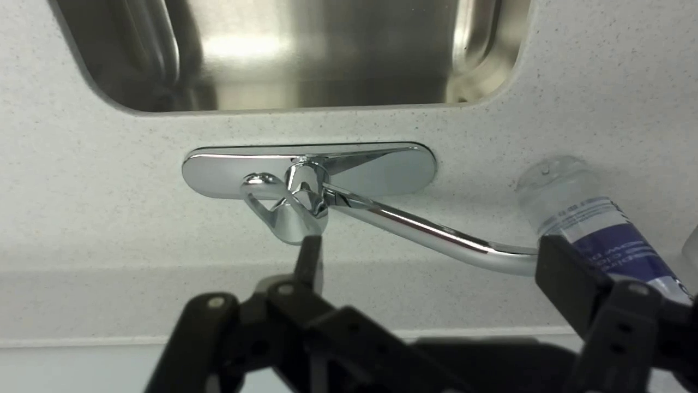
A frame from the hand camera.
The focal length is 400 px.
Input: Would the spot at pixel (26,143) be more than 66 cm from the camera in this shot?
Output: no
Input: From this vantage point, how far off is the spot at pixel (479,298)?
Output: ~45.1 cm
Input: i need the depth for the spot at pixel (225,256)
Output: ~49.4 cm
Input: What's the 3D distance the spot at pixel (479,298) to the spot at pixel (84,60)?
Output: ~45.8 cm
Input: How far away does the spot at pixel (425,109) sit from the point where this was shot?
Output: ~37.3 cm
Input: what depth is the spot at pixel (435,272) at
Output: ~48.3 cm
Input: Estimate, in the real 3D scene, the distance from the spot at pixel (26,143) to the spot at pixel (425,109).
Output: ~38.7 cm
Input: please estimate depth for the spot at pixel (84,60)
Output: ~35.4 cm
